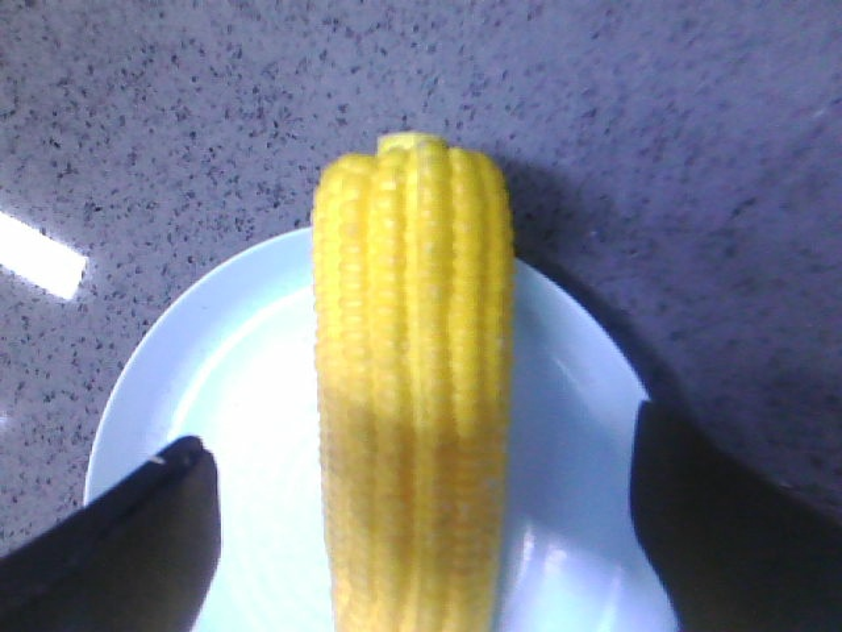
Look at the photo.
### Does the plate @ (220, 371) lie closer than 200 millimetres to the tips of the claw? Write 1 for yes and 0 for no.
1

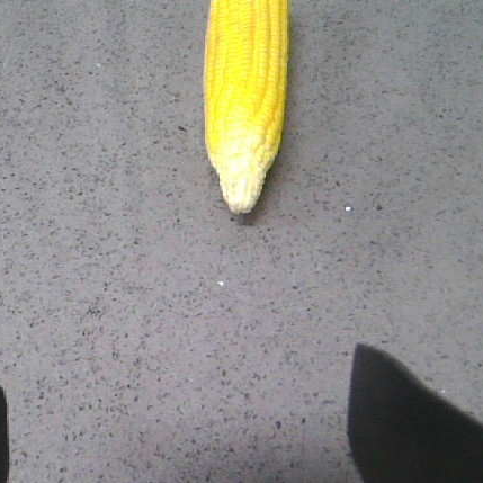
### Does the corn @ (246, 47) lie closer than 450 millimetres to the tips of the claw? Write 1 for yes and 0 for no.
1

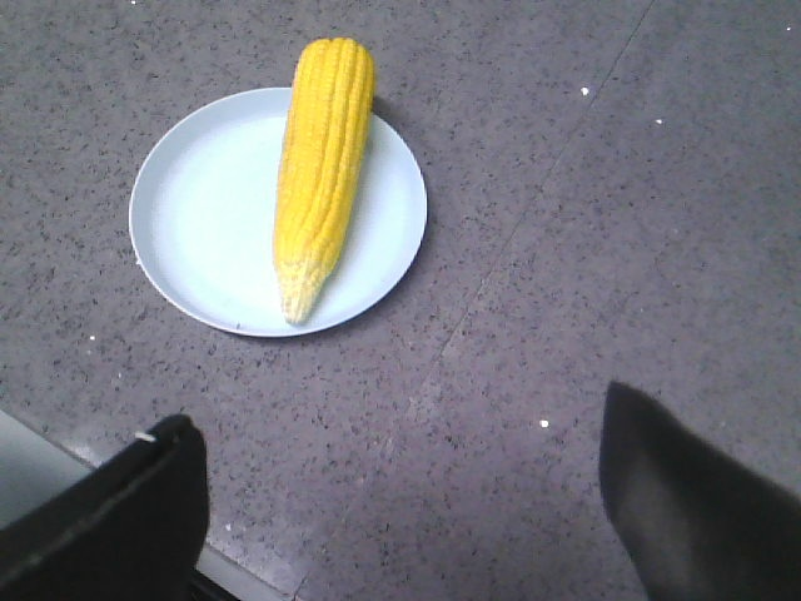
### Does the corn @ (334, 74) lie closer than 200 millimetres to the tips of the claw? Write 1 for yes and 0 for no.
0

